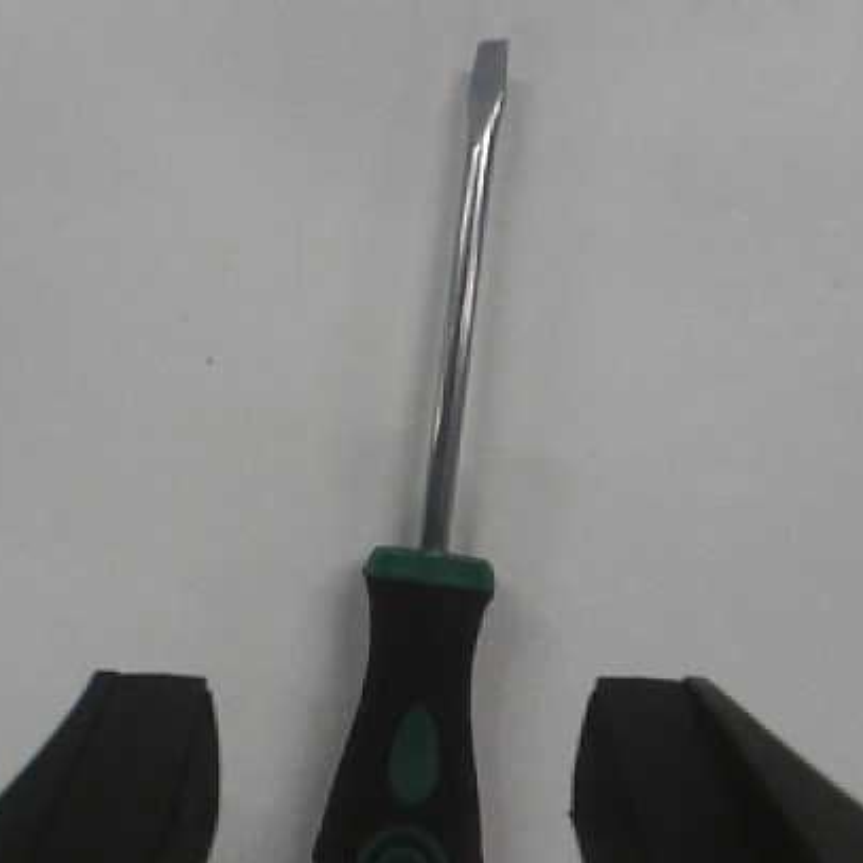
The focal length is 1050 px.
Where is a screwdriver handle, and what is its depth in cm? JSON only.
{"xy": [397, 847], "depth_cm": 18.9}
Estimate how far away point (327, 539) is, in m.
0.215
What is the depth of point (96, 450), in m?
0.216
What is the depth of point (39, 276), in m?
0.216
